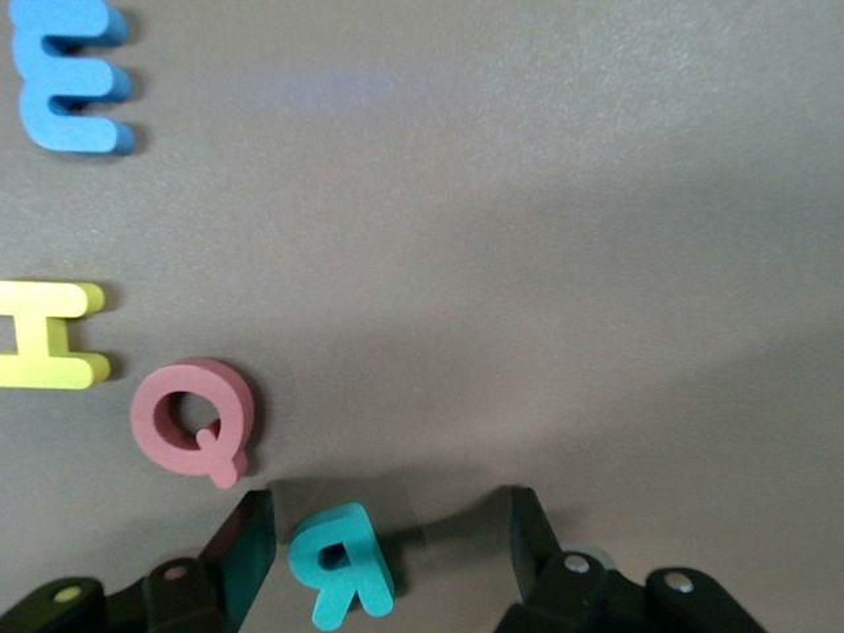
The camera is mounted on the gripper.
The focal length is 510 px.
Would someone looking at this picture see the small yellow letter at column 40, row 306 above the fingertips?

Yes.

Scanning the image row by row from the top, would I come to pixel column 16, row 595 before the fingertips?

No.

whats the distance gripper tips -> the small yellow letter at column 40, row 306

Something like 0.115 m.

